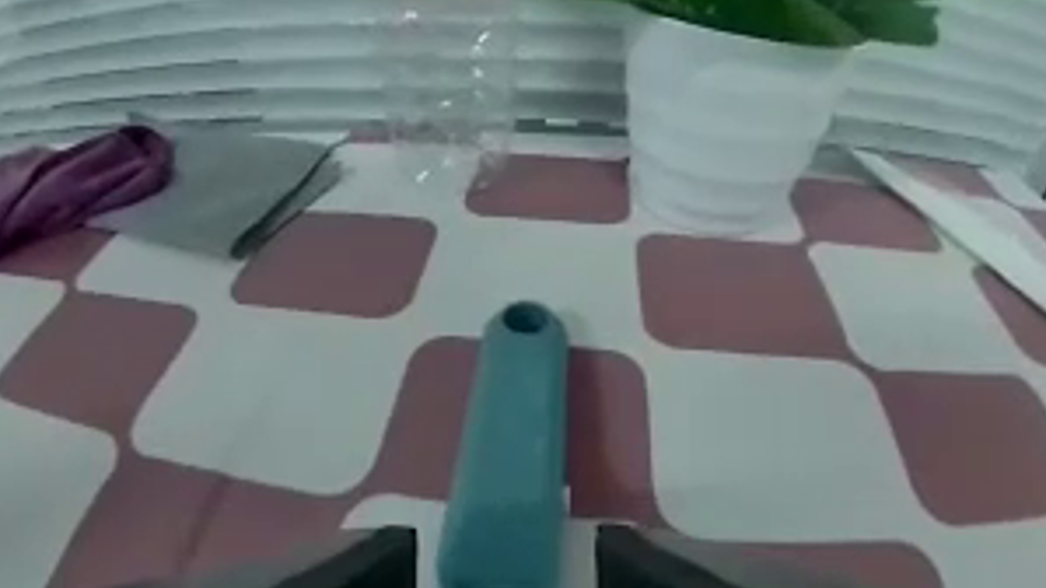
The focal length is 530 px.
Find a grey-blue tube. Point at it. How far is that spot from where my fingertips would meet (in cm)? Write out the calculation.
Where the fingertips would meet: at (480, 515), depth ~ 10.7 cm
Grey-blue tube: at (498, 540), depth ~ 12.2 cm
Forward = object depth - fingertip depth = 12.2 - 10.7 = 1.5 cm
Right of the fingertips ~ 0.3 cm
Down from the fingertips ~ 1.5 cm
Distance = sqrt(forward**2 + right**2 + down**2) = sqrt(1.5**2 + 0.3**2 + 1.5**2) = 2.1 cm
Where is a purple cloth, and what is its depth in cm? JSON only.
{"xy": [124, 166], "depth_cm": 26.7}
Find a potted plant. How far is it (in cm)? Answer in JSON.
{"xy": [764, 43], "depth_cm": 16.8}
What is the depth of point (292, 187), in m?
0.268
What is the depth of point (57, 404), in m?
0.164
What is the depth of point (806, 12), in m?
0.152
